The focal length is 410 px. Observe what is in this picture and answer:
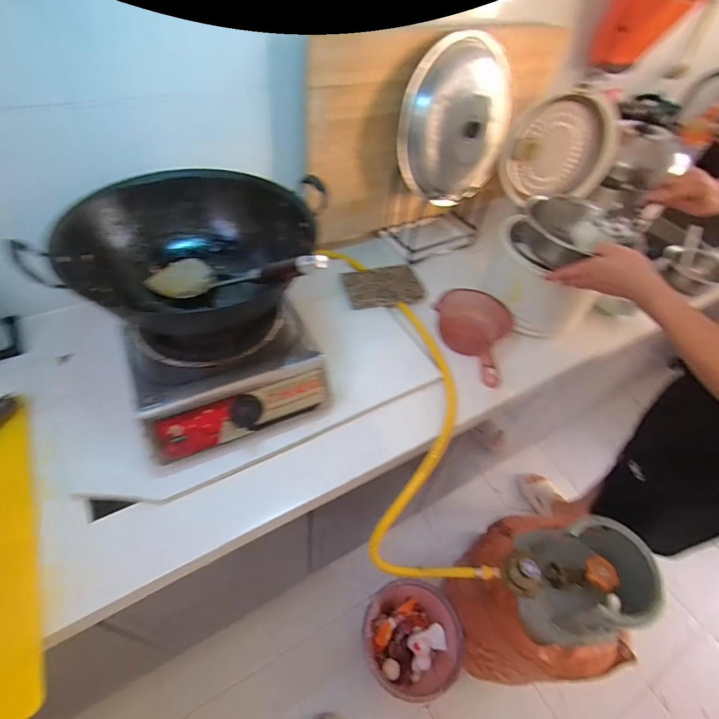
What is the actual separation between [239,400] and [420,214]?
636 mm

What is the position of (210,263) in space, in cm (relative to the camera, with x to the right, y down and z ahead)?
(-26.8, -17.3, 74.2)

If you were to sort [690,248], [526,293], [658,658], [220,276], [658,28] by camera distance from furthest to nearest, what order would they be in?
1. [658,658]
2. [690,248]
3. [658,28]
4. [526,293]
5. [220,276]

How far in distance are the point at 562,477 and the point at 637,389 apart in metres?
0.459

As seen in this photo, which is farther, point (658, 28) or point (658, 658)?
point (658, 658)

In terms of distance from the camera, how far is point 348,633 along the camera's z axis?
4.003 feet

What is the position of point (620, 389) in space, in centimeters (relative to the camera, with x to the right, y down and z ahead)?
(104.4, 12.1, 164.4)

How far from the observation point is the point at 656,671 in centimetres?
123.7

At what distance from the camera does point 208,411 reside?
2.045ft

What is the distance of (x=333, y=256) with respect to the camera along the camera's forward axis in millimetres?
1004

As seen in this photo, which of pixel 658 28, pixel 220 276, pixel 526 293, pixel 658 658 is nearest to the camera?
pixel 220 276

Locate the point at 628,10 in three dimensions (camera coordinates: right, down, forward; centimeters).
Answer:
(67.3, -87.3, 102.9)

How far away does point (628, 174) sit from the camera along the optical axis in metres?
0.996

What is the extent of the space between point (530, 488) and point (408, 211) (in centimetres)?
113.3

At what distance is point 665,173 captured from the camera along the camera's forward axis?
991mm

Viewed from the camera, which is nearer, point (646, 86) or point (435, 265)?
point (435, 265)

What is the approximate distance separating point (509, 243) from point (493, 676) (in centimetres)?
104.0

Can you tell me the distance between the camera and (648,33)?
1026 millimetres

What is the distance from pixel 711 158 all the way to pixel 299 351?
1.848 m

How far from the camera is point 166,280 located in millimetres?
699

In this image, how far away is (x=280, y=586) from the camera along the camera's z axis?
126.5cm

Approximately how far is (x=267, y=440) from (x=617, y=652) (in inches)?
32.10

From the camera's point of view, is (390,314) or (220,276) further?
(390,314)
